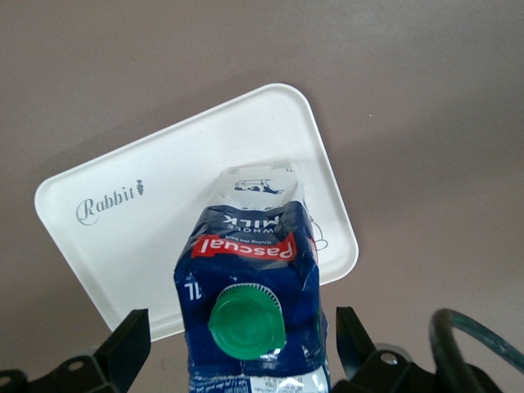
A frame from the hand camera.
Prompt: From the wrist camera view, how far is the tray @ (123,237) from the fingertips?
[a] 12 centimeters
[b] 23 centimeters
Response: b

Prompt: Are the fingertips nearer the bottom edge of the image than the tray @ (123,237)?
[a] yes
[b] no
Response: a

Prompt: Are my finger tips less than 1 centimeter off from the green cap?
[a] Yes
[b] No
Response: b

